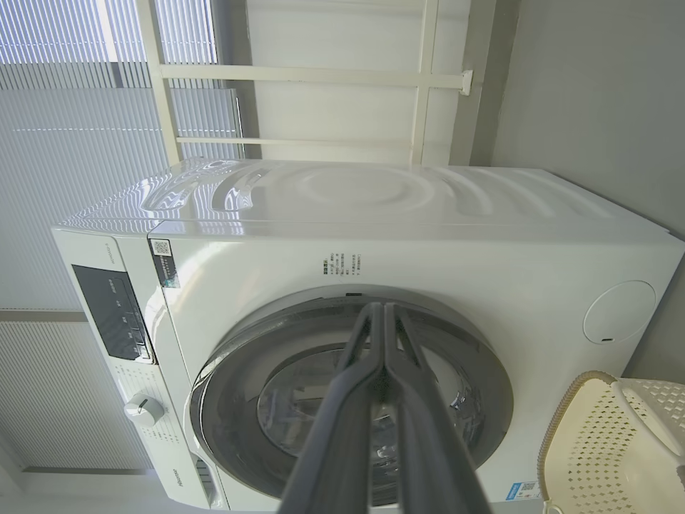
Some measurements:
what depth is the surface at (x=95, y=452) at
In centimeters, please. Leave out the unit.
182.5
Kindly provide the distance between the surface at (x=510, y=100) and the surface at (x=95, y=452). In centimeters, please. Leave out the unit.
239.5
Verify: the surface at (x=660, y=28) has smaller depth from the camera than the surface at (x=85, y=370). Answer yes or no.
yes
Which has the larger distance to the camera, the surface at (x=24, y=470) or the surface at (x=471, y=131)?
surface at (x=24, y=470)
